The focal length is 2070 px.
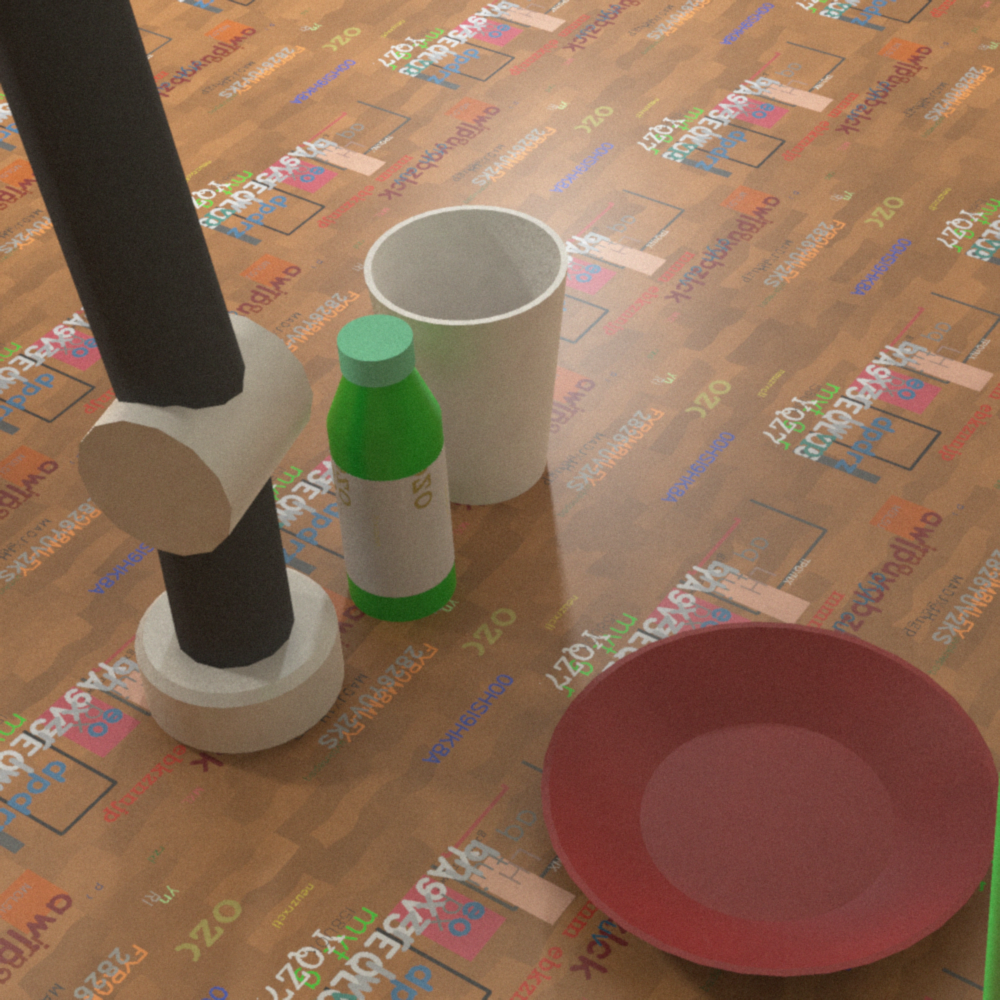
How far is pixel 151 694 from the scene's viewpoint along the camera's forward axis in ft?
2.724

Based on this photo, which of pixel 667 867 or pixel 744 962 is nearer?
pixel 744 962

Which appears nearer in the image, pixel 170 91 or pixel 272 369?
pixel 272 369

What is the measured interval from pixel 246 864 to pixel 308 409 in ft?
0.576

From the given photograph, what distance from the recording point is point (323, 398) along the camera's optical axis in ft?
3.284

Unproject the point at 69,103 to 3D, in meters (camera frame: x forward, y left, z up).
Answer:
(0.658, 0.137, 0.126)

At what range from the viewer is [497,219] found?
91.7cm

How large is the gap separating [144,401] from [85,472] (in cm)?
4.2

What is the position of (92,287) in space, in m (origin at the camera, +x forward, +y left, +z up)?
(0.705, 0.139, 0.072)

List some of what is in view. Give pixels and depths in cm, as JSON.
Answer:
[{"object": "cup", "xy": [485, 356], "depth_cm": 86.8}, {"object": "plate", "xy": [771, 798], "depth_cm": 79.8}]

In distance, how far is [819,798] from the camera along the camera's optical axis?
0.797 metres

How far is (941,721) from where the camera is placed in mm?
802

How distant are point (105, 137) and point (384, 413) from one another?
18.9 centimetres

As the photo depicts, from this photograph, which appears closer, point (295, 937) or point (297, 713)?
point (295, 937)

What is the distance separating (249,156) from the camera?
1.166 m

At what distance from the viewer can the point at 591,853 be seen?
76.7 cm

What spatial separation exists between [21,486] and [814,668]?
0.381 meters

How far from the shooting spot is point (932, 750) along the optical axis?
0.798m
